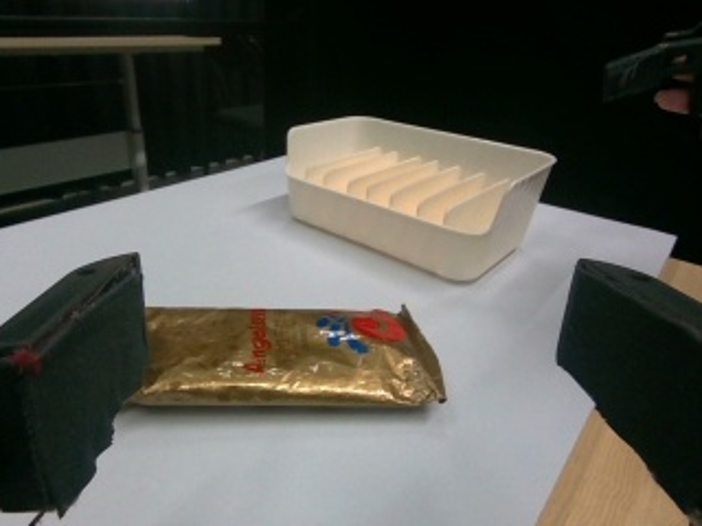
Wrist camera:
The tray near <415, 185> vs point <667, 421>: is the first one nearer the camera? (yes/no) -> No
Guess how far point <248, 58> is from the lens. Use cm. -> 253.6 cm, roughly.
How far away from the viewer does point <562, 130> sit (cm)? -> About 84.5 cm.
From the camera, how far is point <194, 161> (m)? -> Its depth is about 2.570 m.
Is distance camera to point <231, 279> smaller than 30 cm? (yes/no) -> No
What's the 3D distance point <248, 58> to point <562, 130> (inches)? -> That's roughly 83.3 in.
